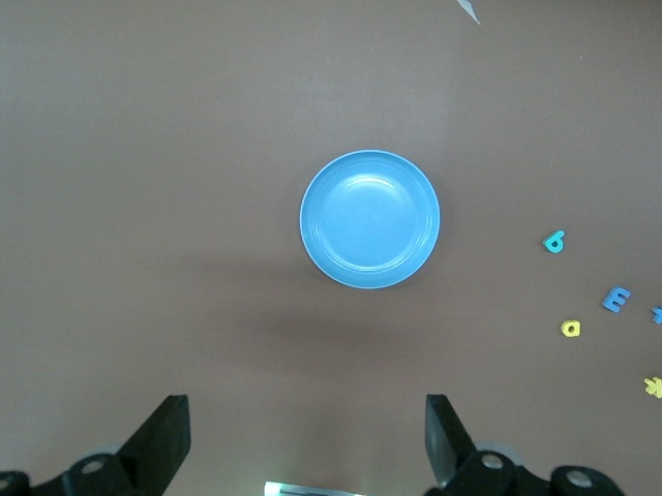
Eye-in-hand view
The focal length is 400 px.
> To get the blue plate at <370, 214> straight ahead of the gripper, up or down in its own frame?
up
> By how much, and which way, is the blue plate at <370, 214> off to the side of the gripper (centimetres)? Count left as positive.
-6
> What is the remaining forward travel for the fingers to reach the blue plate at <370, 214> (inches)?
17
